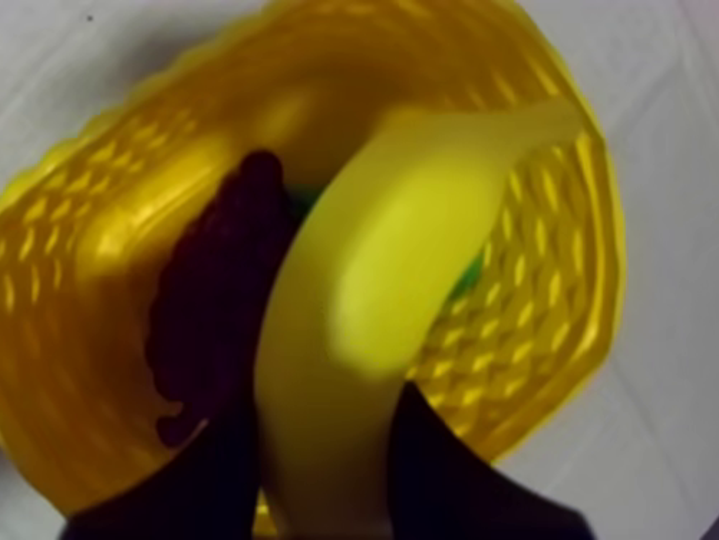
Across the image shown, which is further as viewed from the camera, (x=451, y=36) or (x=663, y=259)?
(x=663, y=259)

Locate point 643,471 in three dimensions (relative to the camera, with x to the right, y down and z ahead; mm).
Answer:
(232, 164, 392)

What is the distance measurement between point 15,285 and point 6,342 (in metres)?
0.020

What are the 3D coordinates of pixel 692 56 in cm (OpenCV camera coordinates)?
(22.5, -14.3, 30.9)

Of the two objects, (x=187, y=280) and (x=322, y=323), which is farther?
(x=187, y=280)

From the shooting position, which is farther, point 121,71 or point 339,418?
point 121,71

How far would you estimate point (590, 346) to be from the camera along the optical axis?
8.07 inches

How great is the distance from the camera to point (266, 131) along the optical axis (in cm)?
22.0

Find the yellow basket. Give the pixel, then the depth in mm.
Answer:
[49,287], 184 mm

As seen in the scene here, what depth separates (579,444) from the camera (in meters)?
0.352

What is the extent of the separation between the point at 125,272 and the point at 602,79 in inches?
10.69

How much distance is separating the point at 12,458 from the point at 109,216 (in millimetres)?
103

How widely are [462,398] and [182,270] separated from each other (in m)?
0.125

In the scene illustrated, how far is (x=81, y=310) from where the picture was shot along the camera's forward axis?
20.2 centimetres

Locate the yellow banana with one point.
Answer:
(401,273)

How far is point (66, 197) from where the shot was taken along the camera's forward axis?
16.9 cm

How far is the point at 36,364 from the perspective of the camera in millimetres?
170

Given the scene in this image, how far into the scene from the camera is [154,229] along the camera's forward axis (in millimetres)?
217

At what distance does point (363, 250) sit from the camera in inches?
3.95
